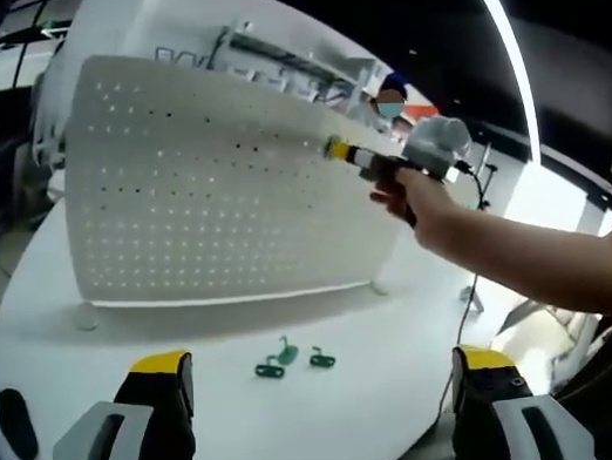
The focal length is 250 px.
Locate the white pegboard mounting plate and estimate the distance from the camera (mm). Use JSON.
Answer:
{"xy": [210, 184], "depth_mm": 327}

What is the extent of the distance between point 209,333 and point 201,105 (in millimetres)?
337

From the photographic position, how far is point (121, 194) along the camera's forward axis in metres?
0.260

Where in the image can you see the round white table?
(58, 354)

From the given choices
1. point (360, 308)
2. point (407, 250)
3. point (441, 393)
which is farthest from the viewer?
point (407, 250)

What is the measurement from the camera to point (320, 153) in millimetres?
393

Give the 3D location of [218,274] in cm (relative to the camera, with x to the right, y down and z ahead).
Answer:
(-15.0, 7.4, 40.5)

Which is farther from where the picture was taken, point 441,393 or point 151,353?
point 441,393

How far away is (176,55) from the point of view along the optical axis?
5.963 ft

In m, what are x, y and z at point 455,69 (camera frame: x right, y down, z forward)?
(2.009, -2.233, 2.442)

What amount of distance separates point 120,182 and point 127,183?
0.011m

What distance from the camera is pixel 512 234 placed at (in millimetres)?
185

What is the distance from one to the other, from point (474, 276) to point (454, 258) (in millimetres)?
1116

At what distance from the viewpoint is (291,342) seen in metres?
0.404

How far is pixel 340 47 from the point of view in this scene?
259.5 centimetres

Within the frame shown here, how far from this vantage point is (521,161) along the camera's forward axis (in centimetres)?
375.3

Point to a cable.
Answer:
(469, 295)

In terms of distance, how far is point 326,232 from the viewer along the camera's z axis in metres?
0.491

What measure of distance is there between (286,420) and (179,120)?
0.411 metres

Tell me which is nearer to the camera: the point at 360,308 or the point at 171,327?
the point at 171,327
